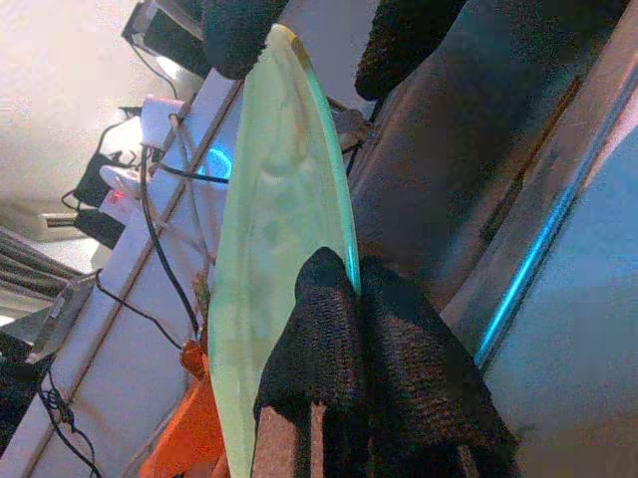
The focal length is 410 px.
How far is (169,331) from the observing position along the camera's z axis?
1.889 feet

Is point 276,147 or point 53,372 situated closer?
point 276,147

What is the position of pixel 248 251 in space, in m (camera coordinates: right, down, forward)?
(-0.040, 0.006, 0.223)

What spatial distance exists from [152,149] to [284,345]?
547 mm

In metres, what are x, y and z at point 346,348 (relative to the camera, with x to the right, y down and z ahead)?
(0.004, 0.017, 0.066)

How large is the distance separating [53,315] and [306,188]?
496 millimetres

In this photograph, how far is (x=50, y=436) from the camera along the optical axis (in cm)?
57.4

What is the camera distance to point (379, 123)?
55.5 centimetres

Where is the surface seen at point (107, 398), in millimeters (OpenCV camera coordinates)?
(-307, 227, 582)

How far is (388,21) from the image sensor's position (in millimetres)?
123

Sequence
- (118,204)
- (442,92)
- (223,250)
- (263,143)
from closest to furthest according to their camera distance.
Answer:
(263,143) < (223,250) < (442,92) < (118,204)

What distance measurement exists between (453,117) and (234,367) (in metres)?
0.42

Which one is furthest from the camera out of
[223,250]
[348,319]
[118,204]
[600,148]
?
[118,204]

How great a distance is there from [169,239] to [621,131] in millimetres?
525

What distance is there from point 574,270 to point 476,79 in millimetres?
435

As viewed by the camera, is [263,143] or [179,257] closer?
[263,143]

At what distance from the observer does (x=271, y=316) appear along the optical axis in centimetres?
19.7

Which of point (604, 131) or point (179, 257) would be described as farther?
point (179, 257)

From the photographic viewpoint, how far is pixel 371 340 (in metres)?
0.07

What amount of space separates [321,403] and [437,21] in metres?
0.12

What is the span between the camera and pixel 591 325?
0.13 meters

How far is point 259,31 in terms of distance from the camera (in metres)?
0.10

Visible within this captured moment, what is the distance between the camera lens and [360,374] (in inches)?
2.48
